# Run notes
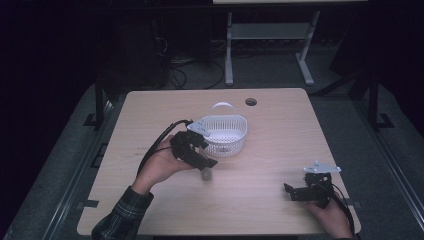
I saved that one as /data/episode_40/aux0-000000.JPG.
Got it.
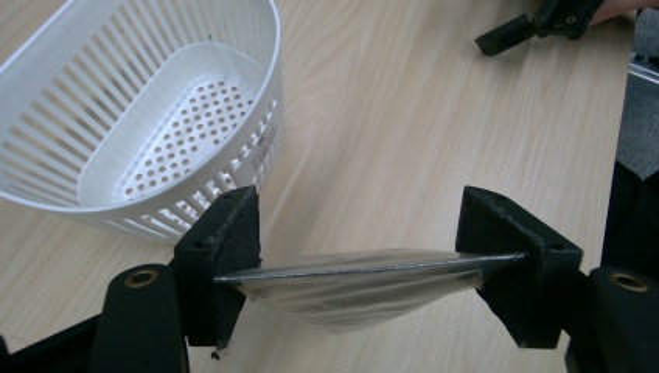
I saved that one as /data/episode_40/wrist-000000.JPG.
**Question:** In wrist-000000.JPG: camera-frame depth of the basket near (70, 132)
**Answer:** 19.7 centimetres.

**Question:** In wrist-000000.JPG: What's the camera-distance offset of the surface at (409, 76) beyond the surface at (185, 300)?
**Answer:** 21.8 centimetres.

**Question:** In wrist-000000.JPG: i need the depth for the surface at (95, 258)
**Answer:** 22.2 centimetres.

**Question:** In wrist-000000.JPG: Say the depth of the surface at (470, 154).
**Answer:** 26.5 centimetres.

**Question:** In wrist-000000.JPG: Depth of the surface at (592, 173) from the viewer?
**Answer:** 26.4 centimetres.

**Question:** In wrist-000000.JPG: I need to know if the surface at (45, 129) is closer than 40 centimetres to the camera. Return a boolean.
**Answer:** True

